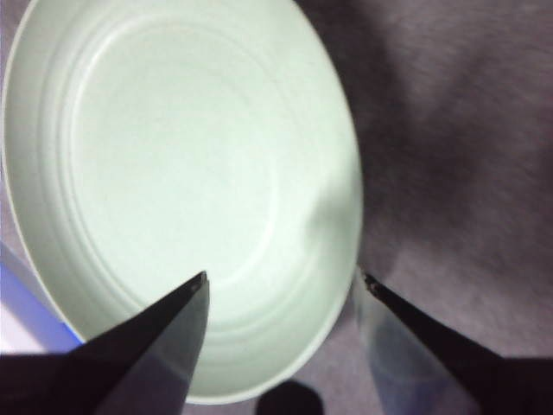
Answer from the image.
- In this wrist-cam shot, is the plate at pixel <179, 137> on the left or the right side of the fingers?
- Confirmed: left.
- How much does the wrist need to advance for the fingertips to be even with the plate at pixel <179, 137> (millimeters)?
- About 70 mm.
